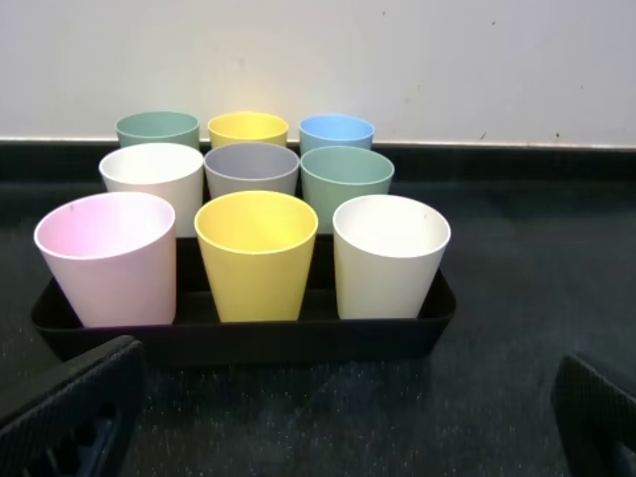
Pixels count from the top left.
Estimate depth: the surface at (425, 322).
A) 14.6 cm
B) 89.6 cm
C) 26.8 cm
D) 49.0 cm
C) 26.8 cm

Determine whether the surface at (252, 200) or the surface at (460, 126) is closer to the camera.
A) the surface at (460, 126)
B) the surface at (252, 200)
B) the surface at (252, 200)

Which of the two, the surface at (94, 255) or the surface at (472, 190), is further from the camera?
A) the surface at (472, 190)
B) the surface at (94, 255)
A) the surface at (472, 190)

Tell me the distance from the viewpoint to the tray @ (245, 343).
A) 26.7 cm
B) 14.4 cm
A) 26.7 cm

the surface at (436, 312) further than 71 cm from cam
A) No
B) Yes
A) No

